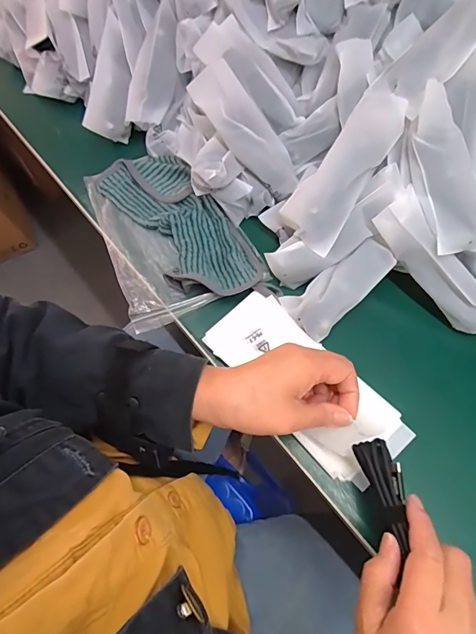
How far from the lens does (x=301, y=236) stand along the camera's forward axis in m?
0.387

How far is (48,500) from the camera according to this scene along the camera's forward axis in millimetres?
196

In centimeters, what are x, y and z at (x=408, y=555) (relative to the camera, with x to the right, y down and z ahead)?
(10.9, 15.3, 26.0)

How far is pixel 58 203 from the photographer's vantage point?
1.418 meters

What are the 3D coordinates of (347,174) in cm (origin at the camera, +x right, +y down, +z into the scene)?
(10.2, -13.3, 37.8)

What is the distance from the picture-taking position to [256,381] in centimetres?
29.5

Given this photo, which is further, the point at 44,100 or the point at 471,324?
the point at 44,100

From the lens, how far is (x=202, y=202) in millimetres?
450

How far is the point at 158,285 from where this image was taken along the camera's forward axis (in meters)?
0.426

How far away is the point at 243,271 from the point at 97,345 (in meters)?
0.166

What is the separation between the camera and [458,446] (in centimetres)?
37.8

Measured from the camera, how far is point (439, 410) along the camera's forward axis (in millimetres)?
387

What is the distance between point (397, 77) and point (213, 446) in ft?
1.486

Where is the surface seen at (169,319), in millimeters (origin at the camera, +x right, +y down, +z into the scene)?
(-69, 3, 408)

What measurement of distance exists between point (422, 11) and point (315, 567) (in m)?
0.575

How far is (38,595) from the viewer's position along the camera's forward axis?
6.06 inches

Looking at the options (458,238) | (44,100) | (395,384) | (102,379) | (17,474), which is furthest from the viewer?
(44,100)

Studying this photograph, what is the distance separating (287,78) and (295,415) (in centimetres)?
35.9

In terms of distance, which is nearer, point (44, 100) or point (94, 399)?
point (94, 399)

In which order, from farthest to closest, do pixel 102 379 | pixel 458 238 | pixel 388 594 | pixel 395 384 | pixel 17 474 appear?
pixel 395 384 → pixel 458 238 → pixel 102 379 → pixel 388 594 → pixel 17 474

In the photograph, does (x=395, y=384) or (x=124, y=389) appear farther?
(x=395, y=384)

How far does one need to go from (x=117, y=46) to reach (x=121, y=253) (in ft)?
0.841

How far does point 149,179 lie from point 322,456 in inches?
13.80
